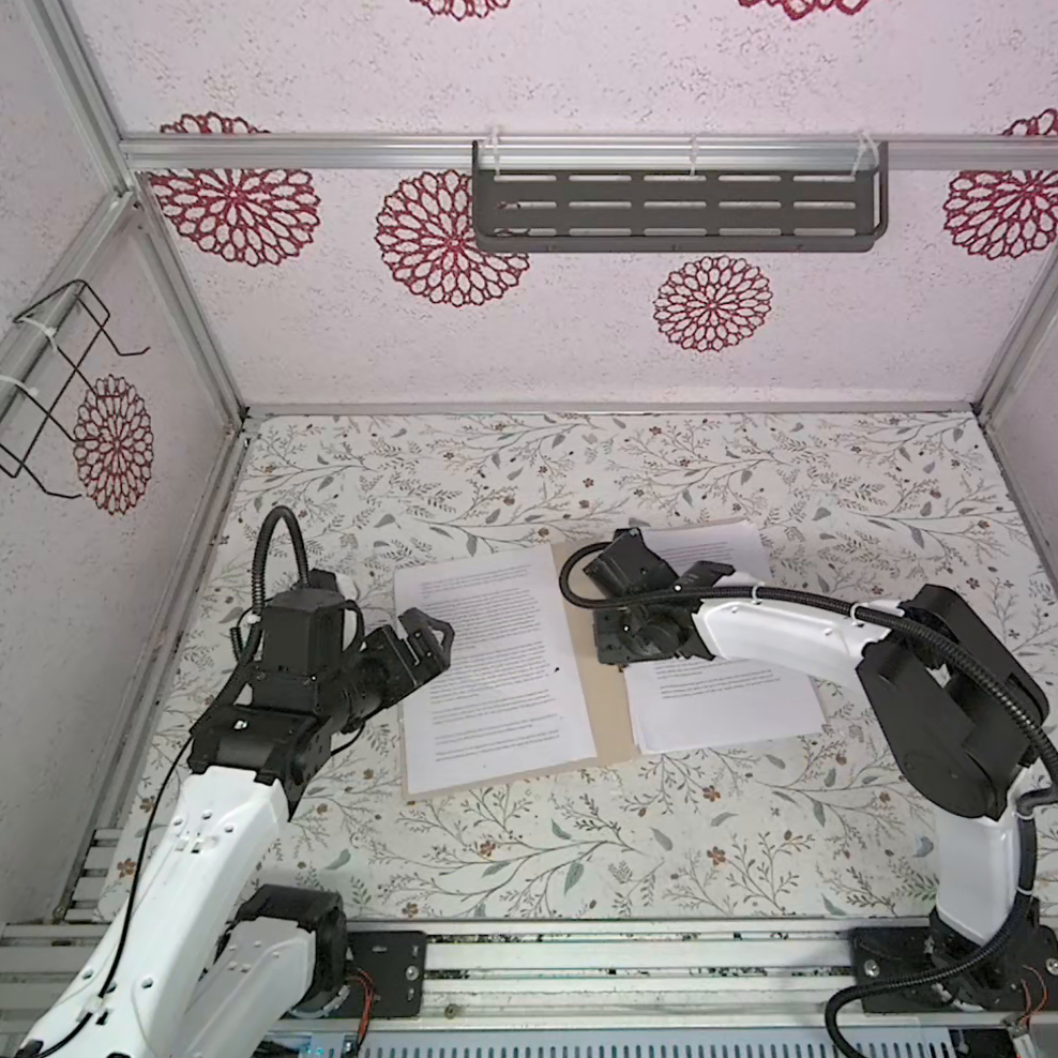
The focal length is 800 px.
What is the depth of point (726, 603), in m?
0.662
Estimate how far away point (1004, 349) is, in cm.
119.1
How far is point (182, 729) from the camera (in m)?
0.914
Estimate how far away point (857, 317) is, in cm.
116.2
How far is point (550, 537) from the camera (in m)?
1.081
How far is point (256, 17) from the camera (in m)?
0.846
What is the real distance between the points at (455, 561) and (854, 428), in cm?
63.2
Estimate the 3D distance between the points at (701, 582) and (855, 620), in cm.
16.4
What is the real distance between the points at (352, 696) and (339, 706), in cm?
1.8
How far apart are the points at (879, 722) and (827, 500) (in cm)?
62.8
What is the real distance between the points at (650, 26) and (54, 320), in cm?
69.3
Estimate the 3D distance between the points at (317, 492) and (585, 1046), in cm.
75.0
